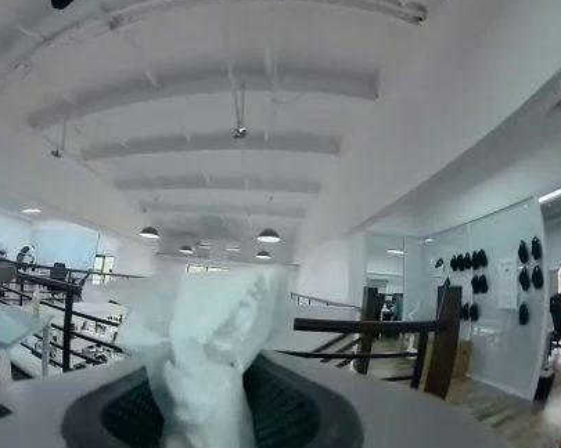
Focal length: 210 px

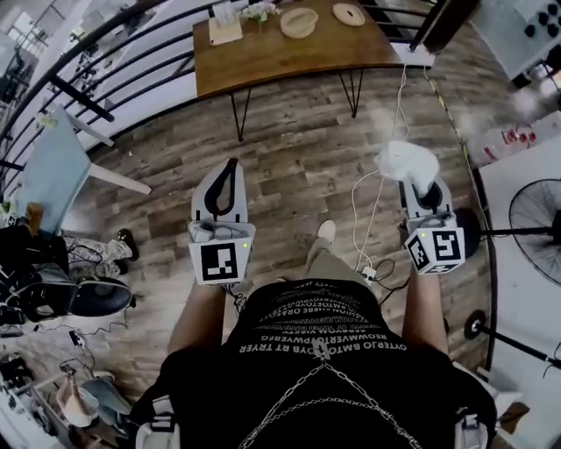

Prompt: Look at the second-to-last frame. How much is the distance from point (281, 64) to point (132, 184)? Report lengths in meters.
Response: About 4.43 m apart.

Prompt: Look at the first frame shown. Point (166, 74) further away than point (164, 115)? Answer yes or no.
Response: no

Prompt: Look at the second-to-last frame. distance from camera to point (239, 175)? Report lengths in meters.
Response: Roughly 4.70 m from the viewpoint.

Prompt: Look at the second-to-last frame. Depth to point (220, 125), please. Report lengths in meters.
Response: It's 3.12 m away.

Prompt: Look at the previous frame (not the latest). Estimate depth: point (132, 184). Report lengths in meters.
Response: The depth is 4.35 m.

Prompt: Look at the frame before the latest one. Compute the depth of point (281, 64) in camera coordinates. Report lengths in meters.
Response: 2.12 m.

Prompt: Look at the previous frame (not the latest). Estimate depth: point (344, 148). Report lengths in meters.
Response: Somewhere near 3.57 m.

